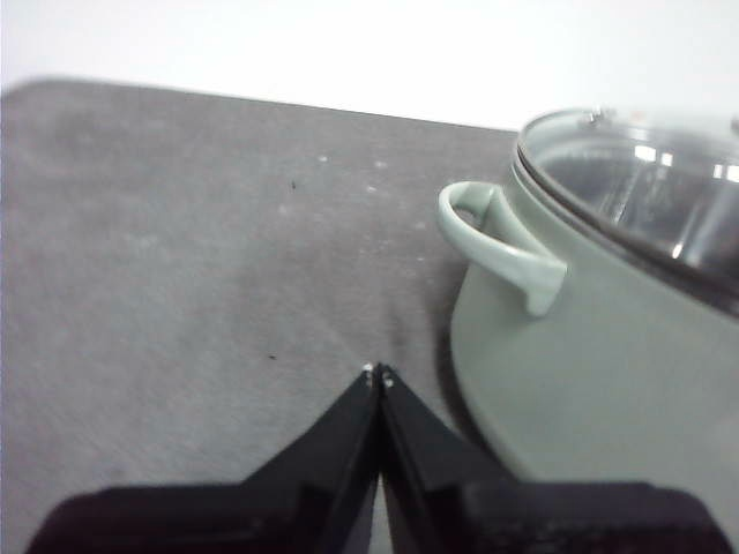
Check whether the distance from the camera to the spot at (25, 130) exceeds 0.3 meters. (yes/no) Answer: yes
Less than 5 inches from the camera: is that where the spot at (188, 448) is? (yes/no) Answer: no
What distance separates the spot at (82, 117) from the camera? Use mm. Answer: 578 millimeters from the camera.
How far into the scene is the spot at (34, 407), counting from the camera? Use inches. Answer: 9.8 inches, roughly.
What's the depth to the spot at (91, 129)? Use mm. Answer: Roughly 549 millimeters from the viewpoint.
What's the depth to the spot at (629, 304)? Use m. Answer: 0.178 meters or so.
